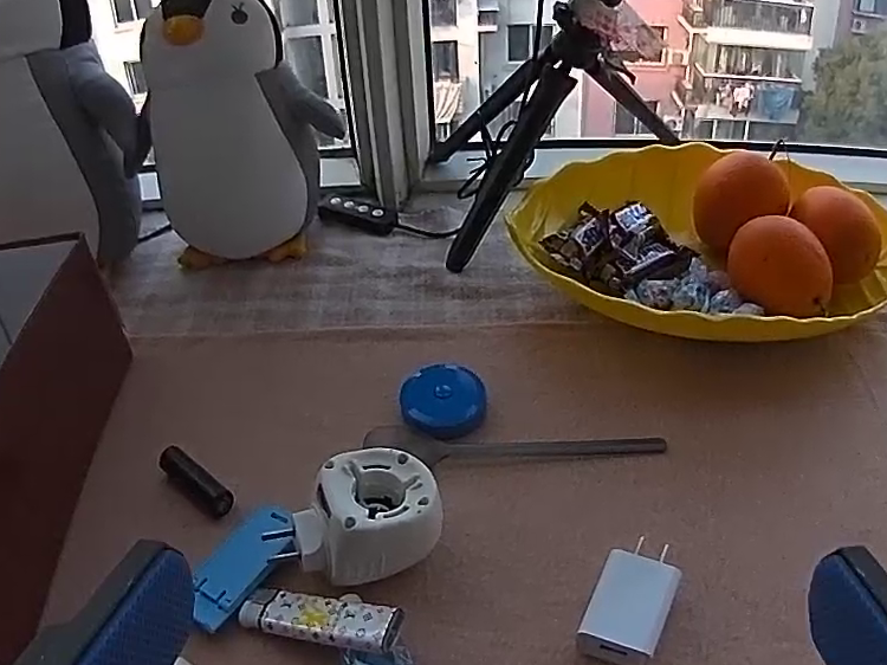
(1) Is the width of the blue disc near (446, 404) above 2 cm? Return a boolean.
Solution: True
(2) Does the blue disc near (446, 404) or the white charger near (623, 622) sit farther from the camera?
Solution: The blue disc.
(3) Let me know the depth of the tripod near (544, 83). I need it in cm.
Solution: 48.0 cm.
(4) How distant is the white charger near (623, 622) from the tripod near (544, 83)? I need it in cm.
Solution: 35.0 cm.
